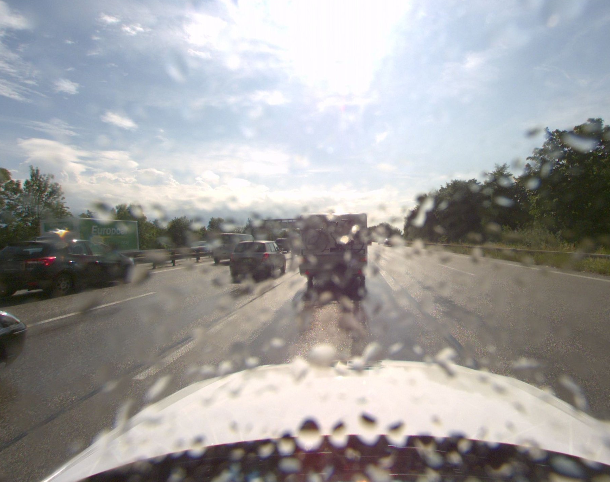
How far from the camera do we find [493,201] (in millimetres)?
33269

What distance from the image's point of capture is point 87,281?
444 inches

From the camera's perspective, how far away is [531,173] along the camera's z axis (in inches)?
788

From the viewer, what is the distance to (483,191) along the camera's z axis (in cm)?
3642

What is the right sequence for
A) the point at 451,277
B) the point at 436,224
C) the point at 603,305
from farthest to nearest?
1. the point at 436,224
2. the point at 451,277
3. the point at 603,305

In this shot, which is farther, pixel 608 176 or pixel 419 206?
pixel 419 206

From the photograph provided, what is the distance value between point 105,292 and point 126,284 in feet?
6.44

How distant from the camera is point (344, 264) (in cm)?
1004

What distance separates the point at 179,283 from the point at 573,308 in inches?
458

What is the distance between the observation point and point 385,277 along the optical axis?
12270 mm

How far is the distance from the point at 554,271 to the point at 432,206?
35.8 meters

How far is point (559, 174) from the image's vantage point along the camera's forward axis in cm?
1828

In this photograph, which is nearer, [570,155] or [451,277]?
[451,277]

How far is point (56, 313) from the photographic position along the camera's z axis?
25.8ft

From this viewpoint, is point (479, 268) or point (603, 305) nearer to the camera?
point (603, 305)

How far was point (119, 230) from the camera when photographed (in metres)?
28.2

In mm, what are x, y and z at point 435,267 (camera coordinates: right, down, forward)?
(6798, 1341, 16200)

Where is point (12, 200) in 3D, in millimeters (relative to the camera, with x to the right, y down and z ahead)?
(-31052, -4407, 40469)

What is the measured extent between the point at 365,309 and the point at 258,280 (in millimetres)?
4674

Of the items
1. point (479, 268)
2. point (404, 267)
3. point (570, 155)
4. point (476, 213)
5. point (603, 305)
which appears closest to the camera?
point (603, 305)

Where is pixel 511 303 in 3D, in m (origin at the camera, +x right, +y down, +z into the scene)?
(4.72, 1.40, 6.91)

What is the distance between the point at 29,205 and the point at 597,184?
54820 mm

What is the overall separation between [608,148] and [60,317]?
25886 mm
